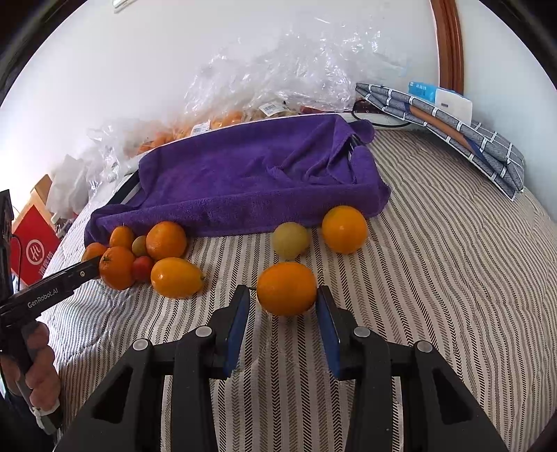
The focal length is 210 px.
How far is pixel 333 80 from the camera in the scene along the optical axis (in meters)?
0.29

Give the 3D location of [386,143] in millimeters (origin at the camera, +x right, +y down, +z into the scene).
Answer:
(157, -140, 275)

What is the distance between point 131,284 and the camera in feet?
0.53

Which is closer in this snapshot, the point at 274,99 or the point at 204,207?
the point at 204,207

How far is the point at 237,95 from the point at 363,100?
0.26 m

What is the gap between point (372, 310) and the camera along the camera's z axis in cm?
12.2

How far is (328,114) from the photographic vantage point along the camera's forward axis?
0.925 feet

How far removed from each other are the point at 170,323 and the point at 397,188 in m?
0.24

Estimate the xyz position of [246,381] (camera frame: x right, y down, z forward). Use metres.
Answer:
(-0.021, 0.084, 0.102)

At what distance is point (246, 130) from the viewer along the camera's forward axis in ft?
1.01

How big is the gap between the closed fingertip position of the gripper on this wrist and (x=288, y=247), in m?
0.04

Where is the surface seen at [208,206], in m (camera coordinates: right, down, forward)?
(-0.061, -0.025, 0.168)

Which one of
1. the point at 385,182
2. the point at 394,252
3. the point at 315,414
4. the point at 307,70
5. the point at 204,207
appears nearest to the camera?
the point at 315,414

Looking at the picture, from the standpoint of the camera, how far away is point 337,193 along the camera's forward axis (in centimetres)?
15.1

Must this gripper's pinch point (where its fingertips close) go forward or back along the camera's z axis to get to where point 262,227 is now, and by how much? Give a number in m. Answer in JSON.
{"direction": "forward", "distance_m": 0.047}

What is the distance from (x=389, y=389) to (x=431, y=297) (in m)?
0.10

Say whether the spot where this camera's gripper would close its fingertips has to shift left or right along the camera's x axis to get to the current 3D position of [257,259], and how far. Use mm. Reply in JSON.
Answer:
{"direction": "left", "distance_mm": 21}

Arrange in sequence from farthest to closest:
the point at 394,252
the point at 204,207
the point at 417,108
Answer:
the point at 417,108
the point at 204,207
the point at 394,252

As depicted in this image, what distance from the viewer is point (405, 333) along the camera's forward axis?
0.11 meters

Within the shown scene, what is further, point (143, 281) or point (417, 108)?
point (417, 108)

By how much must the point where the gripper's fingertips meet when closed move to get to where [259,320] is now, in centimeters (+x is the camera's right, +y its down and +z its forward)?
(-1.6, 1.7, 0.1)

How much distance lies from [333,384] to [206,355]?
2.88 inches

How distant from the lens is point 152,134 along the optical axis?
40.4 cm

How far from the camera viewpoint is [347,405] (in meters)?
0.09

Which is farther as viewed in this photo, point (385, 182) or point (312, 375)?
point (385, 182)

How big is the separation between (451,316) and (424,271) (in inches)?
1.61

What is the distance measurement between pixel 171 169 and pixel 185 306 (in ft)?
0.85
